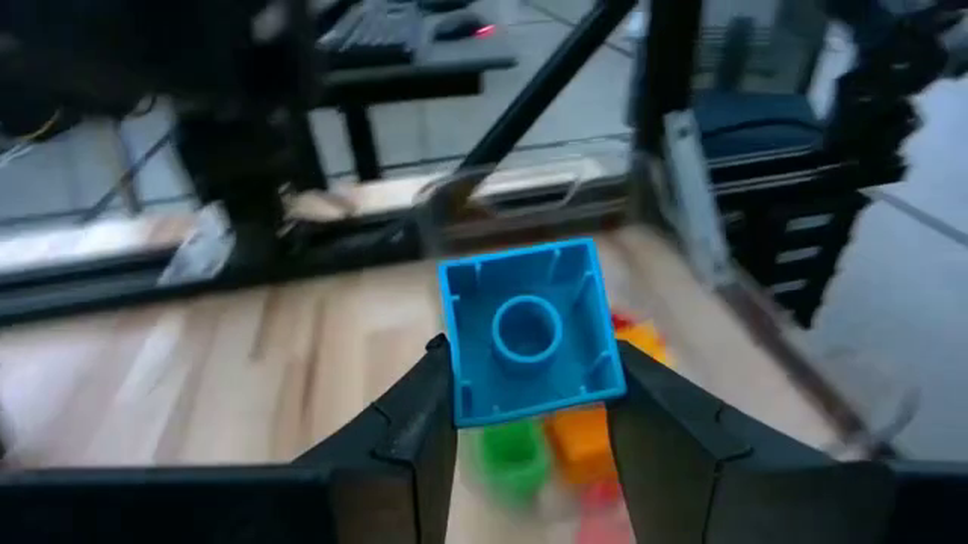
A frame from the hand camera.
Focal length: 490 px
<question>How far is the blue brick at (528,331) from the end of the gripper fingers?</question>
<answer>1.1 centimeters.</answer>
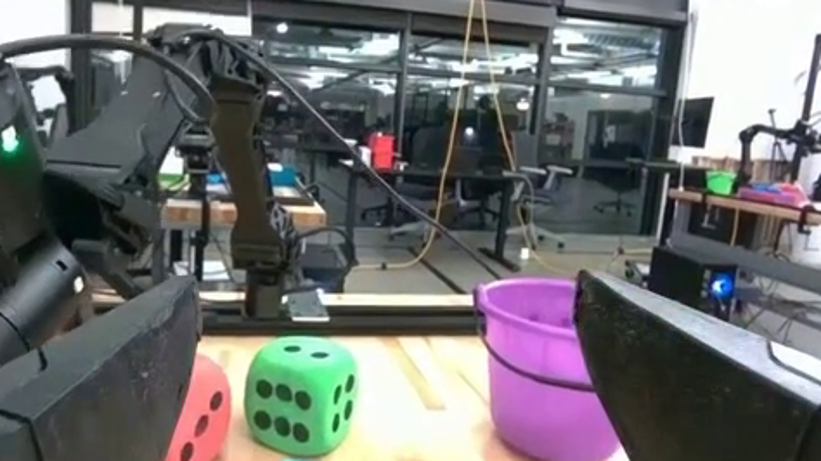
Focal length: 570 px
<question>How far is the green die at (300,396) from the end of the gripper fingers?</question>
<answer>38.4 centimeters.</answer>
